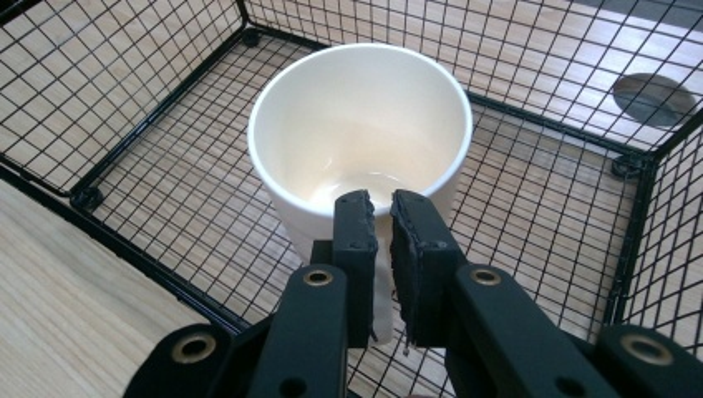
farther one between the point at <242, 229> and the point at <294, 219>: point at <242, 229>
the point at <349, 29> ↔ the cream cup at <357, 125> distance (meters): 0.166
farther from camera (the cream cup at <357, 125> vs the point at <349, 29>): point at <349, 29>
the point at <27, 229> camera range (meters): 0.237
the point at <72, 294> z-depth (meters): 0.212
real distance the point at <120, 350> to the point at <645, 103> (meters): 0.356
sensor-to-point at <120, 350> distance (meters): 0.194
